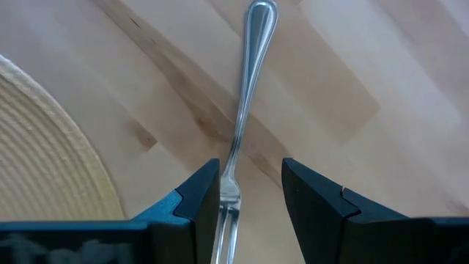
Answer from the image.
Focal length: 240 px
the silver fork near (238,132) lateral offset from the fingertips	0.7 cm to the left
the silver fork near (238,132) axial distance ahead of gripper	5.7 cm
